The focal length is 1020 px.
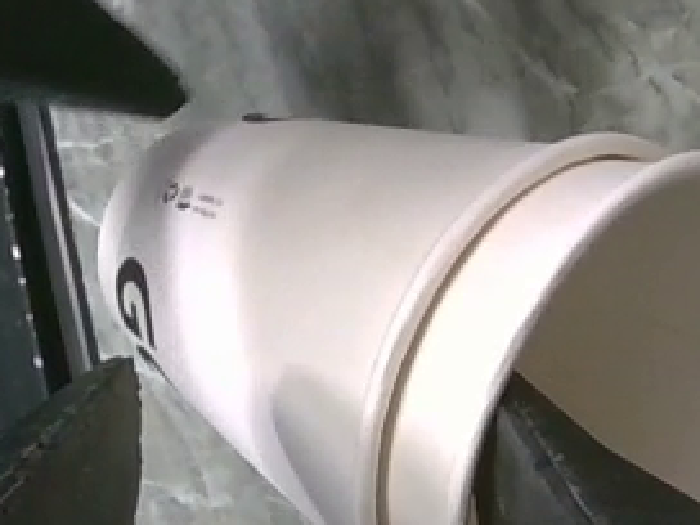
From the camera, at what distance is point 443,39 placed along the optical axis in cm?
23.3

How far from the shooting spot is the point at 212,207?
7.26 inches

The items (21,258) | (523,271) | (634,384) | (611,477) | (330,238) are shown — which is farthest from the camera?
(21,258)

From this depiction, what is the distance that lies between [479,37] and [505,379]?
4.80 inches

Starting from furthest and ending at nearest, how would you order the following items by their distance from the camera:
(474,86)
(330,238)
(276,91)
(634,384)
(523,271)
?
1. (276,91)
2. (474,86)
3. (634,384)
4. (330,238)
5. (523,271)

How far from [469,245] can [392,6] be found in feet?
0.41

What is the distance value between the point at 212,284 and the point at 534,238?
0.225ft

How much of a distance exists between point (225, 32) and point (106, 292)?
0.10 meters

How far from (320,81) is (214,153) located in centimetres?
7.0

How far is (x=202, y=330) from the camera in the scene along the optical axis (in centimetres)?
17.7

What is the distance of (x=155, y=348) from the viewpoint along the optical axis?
0.20 meters

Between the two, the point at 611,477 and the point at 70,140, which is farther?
the point at 70,140

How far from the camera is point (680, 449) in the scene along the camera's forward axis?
0.18 meters

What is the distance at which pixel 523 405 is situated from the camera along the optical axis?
0.12 m

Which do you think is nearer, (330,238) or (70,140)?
(330,238)

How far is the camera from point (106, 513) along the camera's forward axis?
5.18 inches

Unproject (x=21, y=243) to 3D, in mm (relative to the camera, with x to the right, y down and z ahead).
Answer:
(-120, -7, 368)

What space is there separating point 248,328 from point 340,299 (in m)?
0.03

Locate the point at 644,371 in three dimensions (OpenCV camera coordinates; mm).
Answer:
(51, 19, 176)

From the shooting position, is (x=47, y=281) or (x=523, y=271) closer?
(x=523, y=271)

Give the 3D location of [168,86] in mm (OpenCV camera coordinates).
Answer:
(-39, -38, 217)

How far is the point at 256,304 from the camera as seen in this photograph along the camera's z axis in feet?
0.53

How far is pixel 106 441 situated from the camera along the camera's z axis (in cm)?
13.3
